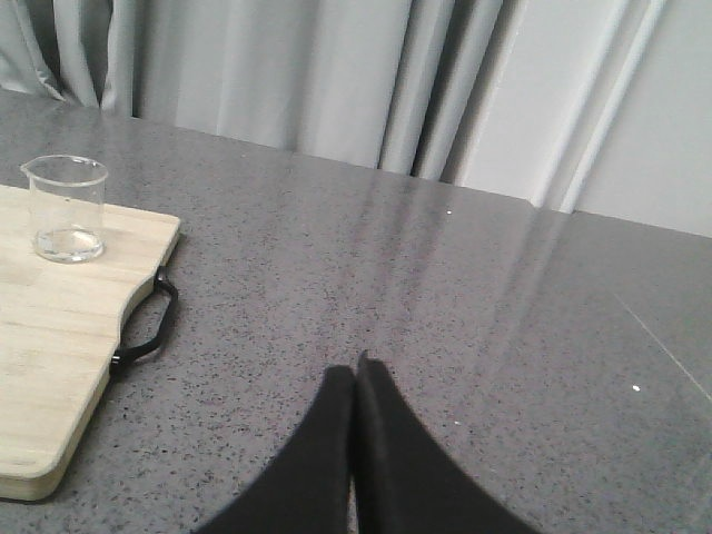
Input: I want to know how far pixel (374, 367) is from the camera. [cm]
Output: 11.3 centimetres.
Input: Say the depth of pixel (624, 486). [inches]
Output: 13.1 inches.
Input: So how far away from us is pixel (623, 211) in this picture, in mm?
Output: 855 millimetres.
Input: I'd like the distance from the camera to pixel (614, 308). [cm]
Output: 56.4 centimetres.
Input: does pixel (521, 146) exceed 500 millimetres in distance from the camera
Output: Yep.
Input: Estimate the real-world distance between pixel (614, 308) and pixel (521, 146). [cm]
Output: 31.3 centimetres.
